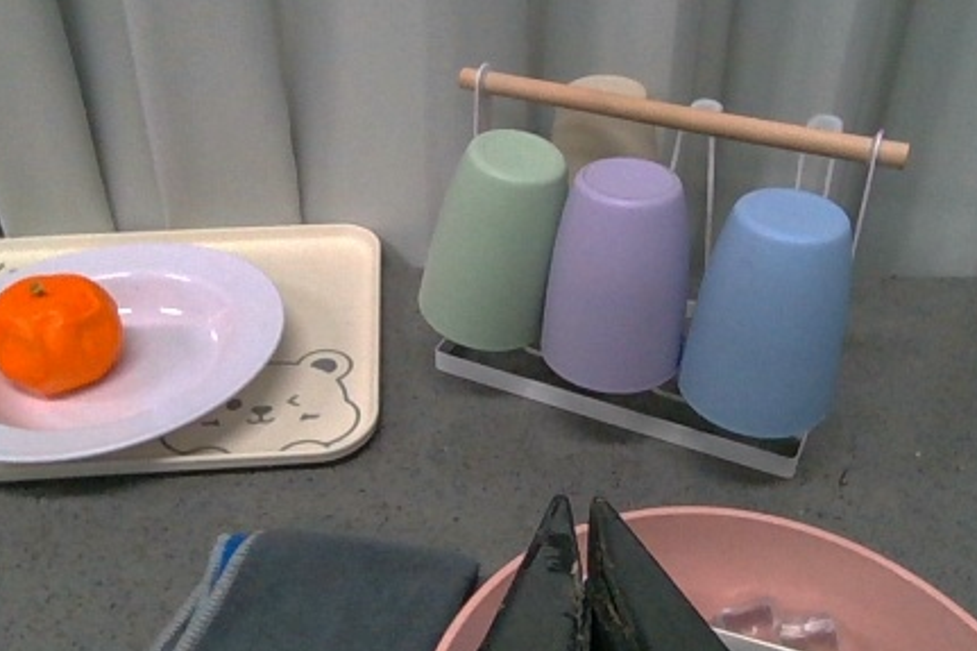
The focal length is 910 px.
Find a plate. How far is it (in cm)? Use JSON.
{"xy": [200, 311], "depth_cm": 62.2}
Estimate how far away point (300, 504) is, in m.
0.49
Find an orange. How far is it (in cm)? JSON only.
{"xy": [55, 327], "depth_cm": 52.7}
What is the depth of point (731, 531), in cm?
34.1
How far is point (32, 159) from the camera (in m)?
0.66
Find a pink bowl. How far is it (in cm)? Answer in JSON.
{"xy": [731, 556], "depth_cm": 34.5}
